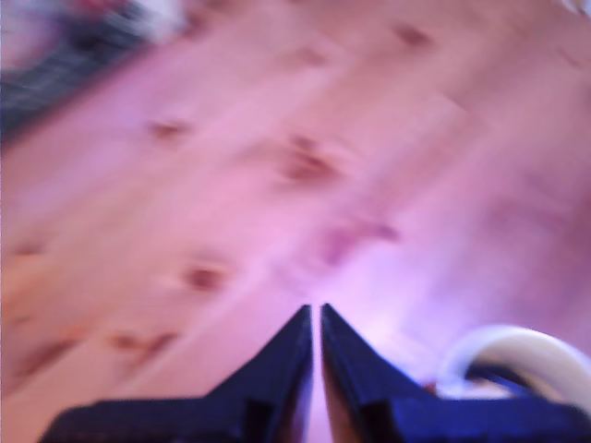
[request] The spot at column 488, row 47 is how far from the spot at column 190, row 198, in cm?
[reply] 33.1cm
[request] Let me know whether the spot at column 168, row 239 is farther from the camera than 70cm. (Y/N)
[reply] N
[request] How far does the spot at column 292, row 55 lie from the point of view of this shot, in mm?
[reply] 425mm
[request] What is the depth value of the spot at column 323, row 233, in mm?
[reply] 333mm
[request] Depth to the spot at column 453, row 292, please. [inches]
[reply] 12.1in
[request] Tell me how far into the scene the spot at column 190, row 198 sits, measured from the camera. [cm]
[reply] 34.9cm
